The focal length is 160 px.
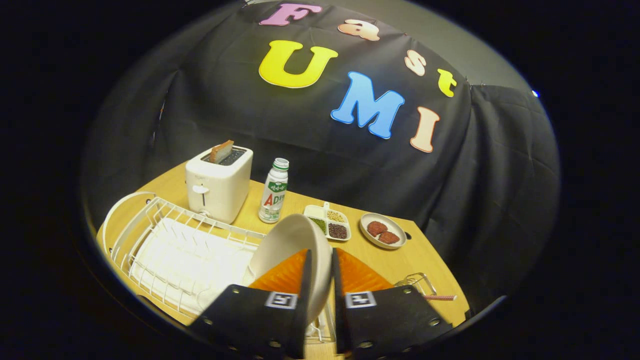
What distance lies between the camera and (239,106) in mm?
552

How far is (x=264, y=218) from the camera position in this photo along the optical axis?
0.401 m

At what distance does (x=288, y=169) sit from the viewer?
2.419 ft

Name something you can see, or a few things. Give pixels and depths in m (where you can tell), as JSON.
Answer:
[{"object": "white wire dish rack", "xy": [150, 220]}, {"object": "white plate", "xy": [287, 245]}, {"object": "striped spoon handle", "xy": [440, 297]}, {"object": "white toaster", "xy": [218, 185], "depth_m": 0.273}, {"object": "wire basket", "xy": [417, 282]}, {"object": "drink bottle", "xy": [274, 192], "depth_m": 0.362}]

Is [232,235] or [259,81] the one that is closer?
[232,235]

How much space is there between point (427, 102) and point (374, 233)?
876 mm

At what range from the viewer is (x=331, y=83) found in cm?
59.2

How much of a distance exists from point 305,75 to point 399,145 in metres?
0.608

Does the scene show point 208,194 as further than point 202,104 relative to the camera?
No

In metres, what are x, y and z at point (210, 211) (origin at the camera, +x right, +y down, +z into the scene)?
(-0.248, 0.063, 0.292)

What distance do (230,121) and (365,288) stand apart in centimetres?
76.6

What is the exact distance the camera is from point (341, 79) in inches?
23.17

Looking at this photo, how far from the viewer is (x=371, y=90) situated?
63.1 centimetres

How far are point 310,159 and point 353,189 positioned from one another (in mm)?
283

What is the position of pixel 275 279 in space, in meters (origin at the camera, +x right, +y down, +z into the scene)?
(-0.032, 0.069, 0.086)

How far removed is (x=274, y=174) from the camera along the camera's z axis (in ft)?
1.157

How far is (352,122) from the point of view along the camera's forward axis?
2.269 ft

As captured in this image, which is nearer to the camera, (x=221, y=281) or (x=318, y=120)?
(x=221, y=281)
